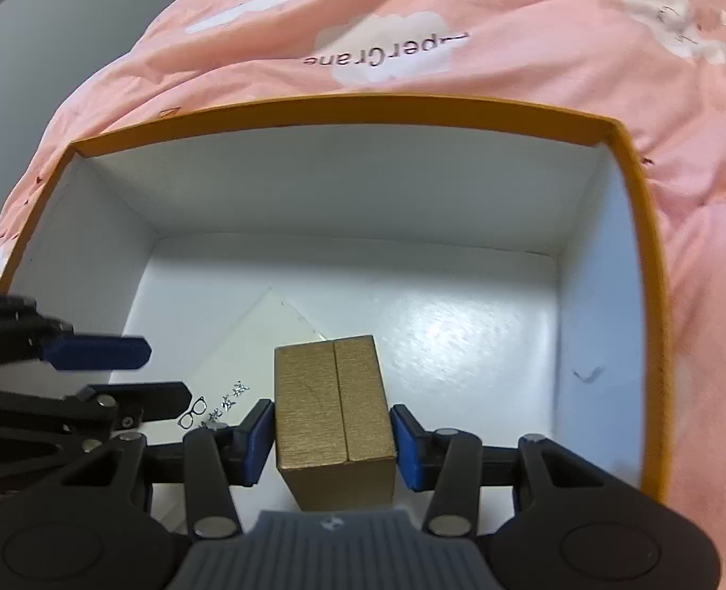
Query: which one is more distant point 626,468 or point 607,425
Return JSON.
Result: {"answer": "point 607,425"}
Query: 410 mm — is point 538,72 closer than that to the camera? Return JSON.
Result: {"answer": true}
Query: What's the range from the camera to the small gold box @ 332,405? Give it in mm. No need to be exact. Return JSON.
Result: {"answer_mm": 127}
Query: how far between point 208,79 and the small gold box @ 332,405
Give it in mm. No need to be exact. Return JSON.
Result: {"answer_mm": 372}
